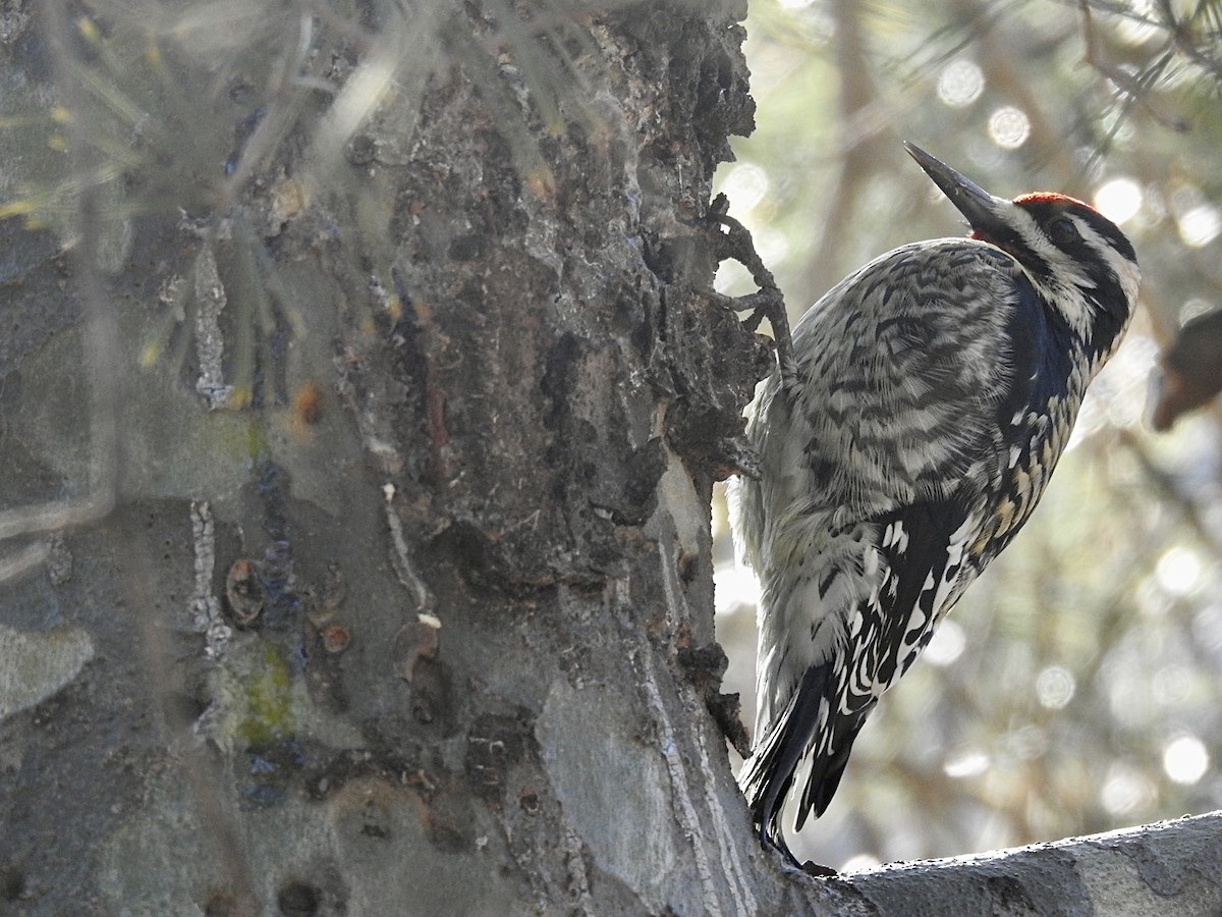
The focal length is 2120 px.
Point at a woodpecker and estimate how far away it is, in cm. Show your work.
Position in the image: (906, 461)
Edge pixels: (745, 794), (1044, 197)
Size in the image = √((1044 - 745)² + (794 - 197)²) = 668 px
True size ≈ 16.5 cm
Depth = focal length · true size / size in the image = 2120 · 16.5 / 668 = 52.4 cm
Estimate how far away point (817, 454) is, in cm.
52.3
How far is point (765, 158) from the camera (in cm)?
65.2
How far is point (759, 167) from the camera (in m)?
0.653
